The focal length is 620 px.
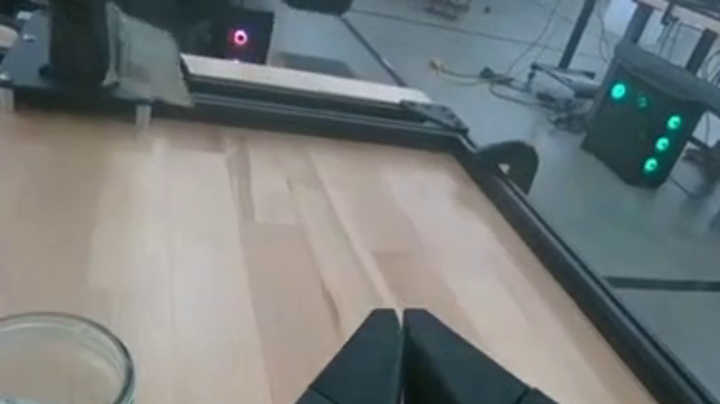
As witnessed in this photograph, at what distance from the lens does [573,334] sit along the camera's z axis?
0.425 meters

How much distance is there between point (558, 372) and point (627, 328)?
0.221 ft

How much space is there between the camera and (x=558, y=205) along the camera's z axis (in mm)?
2817

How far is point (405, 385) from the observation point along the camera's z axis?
0.084 metres

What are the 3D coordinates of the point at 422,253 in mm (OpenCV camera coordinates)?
(47, 39, 469)

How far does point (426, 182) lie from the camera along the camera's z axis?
1.914ft

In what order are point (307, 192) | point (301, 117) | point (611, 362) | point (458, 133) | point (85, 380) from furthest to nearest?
point (458, 133) > point (301, 117) > point (307, 192) > point (611, 362) > point (85, 380)

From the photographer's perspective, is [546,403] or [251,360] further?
[251,360]

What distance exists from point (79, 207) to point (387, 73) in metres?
3.307

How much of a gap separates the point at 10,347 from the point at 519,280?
35.1 centimetres

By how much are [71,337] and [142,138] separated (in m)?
0.296

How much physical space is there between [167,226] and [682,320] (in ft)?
7.305

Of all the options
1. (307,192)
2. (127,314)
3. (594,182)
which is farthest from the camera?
(594,182)

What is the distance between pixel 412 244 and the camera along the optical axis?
1.566 feet

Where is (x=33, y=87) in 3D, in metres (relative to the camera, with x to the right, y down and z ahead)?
(-0.263, -0.092, 0.499)

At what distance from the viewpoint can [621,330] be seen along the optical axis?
419mm

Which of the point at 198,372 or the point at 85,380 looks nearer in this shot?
the point at 85,380

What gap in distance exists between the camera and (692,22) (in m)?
3.399

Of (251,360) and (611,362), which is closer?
(251,360)

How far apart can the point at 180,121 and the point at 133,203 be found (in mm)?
152

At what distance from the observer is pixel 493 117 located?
360.9 cm

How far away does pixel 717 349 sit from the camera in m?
2.086

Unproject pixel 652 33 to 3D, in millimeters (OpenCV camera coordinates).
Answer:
(1766, -1015, 3856)
